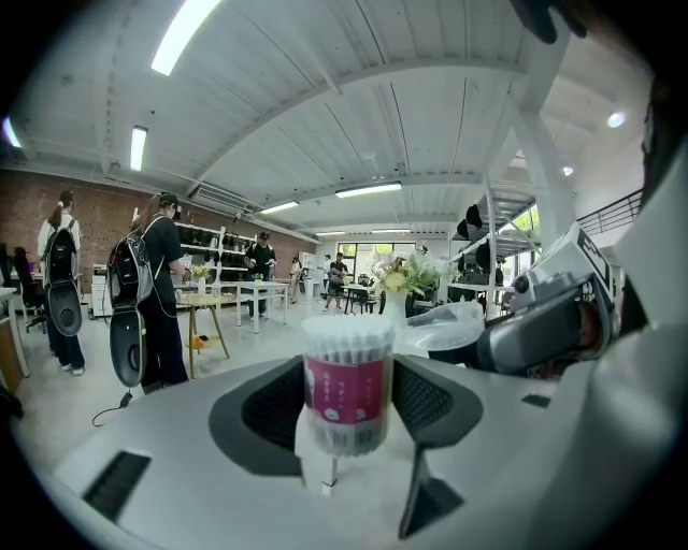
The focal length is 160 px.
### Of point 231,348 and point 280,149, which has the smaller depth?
point 231,348

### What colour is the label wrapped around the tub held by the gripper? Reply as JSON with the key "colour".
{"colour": "pink"}

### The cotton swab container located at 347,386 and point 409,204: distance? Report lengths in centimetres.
approx. 425 cm

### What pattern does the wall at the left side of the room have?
The wall has a brick pattern.

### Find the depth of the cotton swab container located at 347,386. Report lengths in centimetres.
approx. 7 cm

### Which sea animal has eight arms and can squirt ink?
An octopus

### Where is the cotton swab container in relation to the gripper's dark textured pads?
The cotton swab container is between the two dark textured pads.

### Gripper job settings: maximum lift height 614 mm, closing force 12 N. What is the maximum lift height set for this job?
The maximum lift height is 614 mm.

